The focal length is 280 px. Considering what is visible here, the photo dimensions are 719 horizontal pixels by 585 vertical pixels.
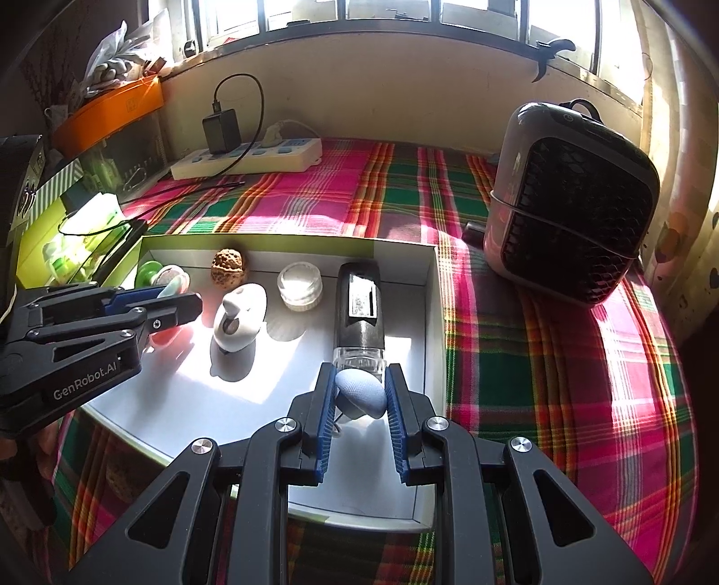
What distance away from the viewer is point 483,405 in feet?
0.42

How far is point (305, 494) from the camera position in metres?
0.10

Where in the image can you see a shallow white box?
(429, 288)

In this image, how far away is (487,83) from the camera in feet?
0.92

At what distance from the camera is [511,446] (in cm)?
6.2

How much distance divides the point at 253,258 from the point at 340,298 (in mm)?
77

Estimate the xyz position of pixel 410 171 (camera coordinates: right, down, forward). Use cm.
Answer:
(6.7, -16.4, 31.6)

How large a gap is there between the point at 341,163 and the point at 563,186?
28.4cm

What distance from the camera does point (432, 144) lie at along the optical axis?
0.38m

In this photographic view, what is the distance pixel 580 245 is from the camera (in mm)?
128

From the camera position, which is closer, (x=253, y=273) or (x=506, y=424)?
(x=506, y=424)

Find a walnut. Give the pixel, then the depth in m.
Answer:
(228,266), 0.164 m

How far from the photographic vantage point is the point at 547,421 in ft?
0.39

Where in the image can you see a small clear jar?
(300, 285)

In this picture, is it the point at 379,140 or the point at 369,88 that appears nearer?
the point at 369,88

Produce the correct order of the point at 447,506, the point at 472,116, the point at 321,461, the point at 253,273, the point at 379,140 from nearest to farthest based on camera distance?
the point at 447,506 → the point at 321,461 → the point at 253,273 → the point at 472,116 → the point at 379,140

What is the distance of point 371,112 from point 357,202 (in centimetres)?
22.7

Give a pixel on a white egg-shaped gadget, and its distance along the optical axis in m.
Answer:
[238,317], 0.142 m

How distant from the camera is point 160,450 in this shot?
4.29 inches

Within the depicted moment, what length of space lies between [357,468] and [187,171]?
1.495 ft

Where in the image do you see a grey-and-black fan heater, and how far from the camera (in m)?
(571, 198), 0.115 m

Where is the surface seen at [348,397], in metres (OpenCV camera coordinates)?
(-0.004, 0.037, 0.103)

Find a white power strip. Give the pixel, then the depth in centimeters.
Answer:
[252, 160], 31.4 centimeters
